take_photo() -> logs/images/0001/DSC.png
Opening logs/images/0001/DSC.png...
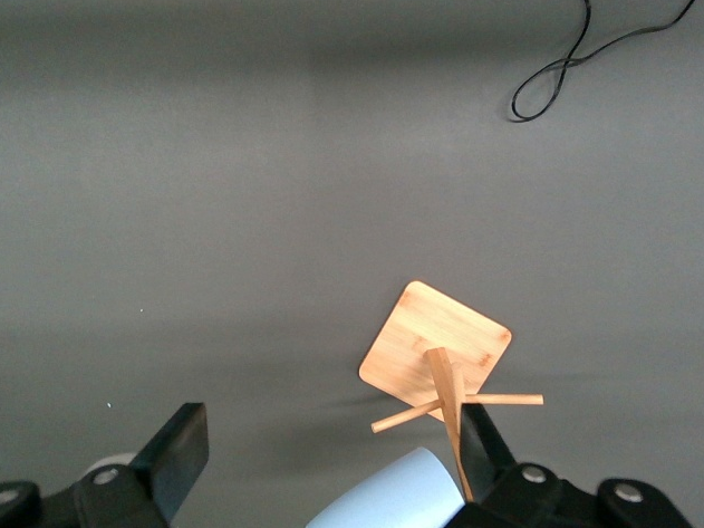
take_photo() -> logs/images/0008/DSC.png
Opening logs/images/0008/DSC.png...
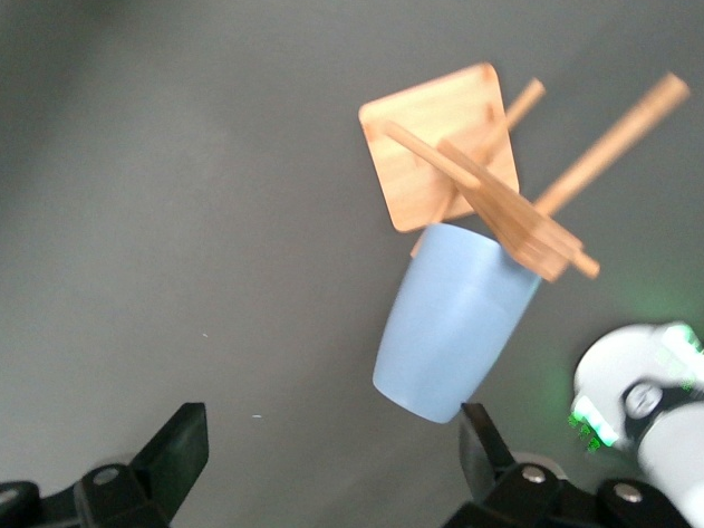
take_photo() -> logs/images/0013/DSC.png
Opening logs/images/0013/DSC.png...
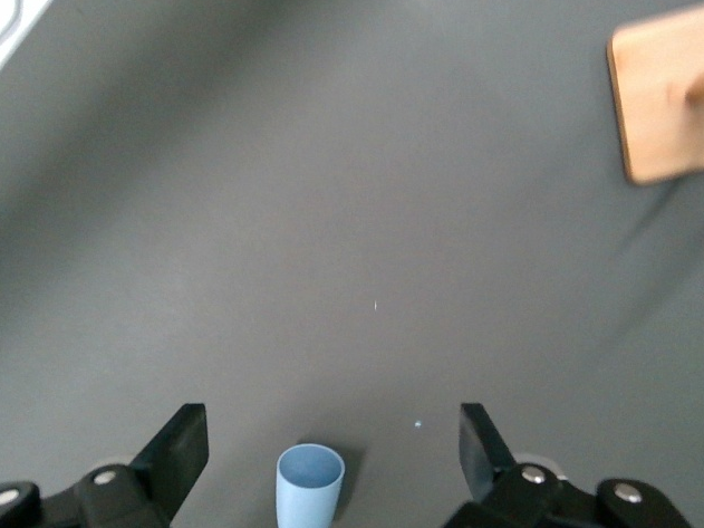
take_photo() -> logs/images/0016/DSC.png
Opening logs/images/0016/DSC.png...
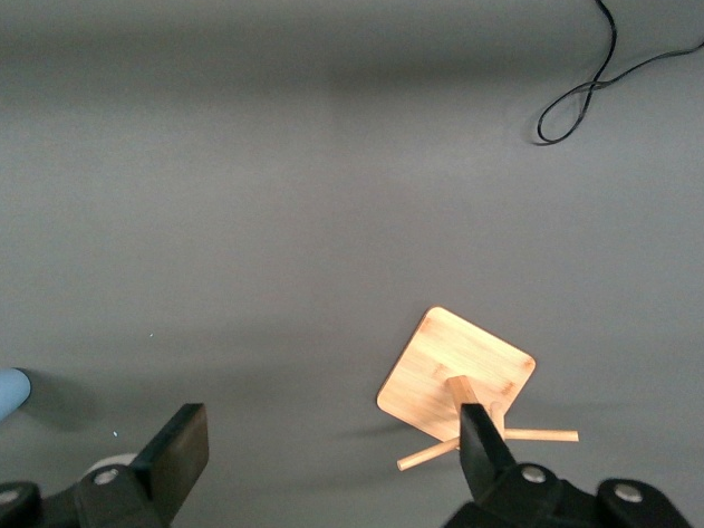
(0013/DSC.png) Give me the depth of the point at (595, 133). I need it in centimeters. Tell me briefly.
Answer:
The camera is 47.7cm from the point at (595, 133).
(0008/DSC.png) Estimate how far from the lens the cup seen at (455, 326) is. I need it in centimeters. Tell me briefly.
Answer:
The cup seen at (455, 326) sits about 24.4cm away.
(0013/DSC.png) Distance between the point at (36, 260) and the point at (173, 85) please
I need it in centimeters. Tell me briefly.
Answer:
Somewhere around 27.4cm.
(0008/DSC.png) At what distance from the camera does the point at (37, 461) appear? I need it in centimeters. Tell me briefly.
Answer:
74.5cm from the camera.
